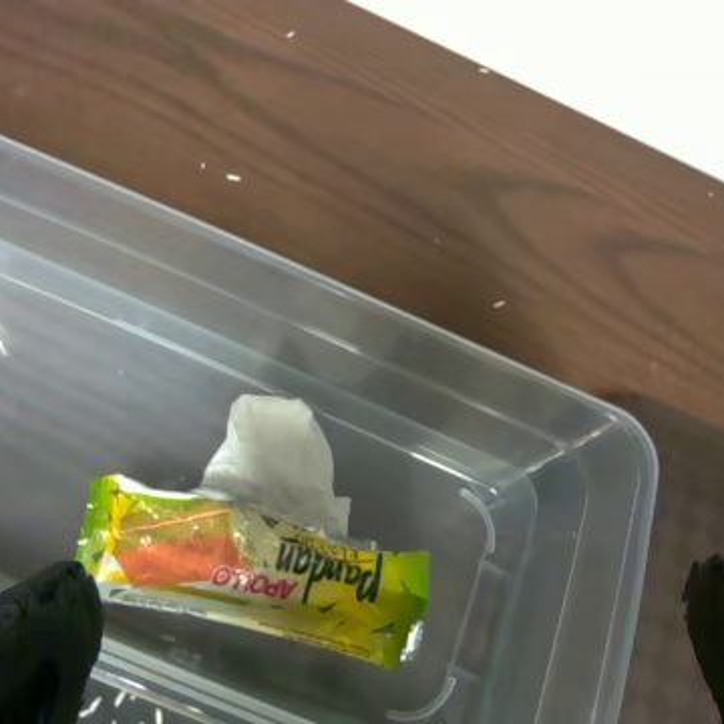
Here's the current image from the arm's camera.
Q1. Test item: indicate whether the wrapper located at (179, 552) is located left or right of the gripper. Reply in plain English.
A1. To center on the wrapper, the arm must translate left.

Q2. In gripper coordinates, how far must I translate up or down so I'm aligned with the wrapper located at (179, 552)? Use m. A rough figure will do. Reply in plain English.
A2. The up/down offset of the wrapper located at (179, 552) from the tool axis, in the gripper's own frame, is 0.10 m down.

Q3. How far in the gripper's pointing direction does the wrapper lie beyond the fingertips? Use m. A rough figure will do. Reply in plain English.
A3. The remaining forward travel before the fingers are even with the wrapper is 0.12 m.

